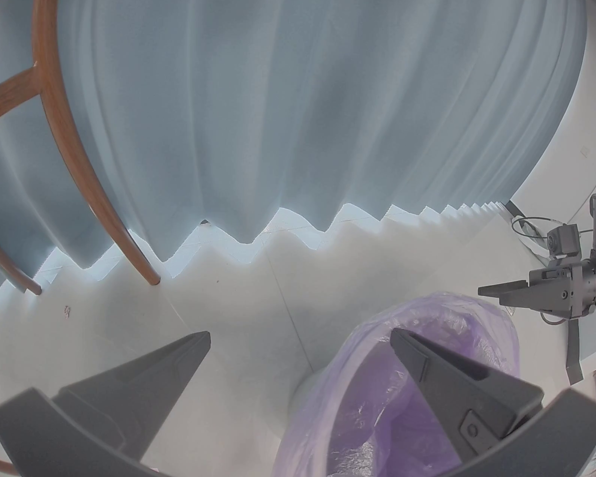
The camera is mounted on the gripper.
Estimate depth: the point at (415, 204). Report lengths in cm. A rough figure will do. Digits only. 69
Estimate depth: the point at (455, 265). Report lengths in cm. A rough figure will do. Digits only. 59
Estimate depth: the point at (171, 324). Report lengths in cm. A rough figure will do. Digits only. 30
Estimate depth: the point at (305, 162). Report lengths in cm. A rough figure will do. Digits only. 41
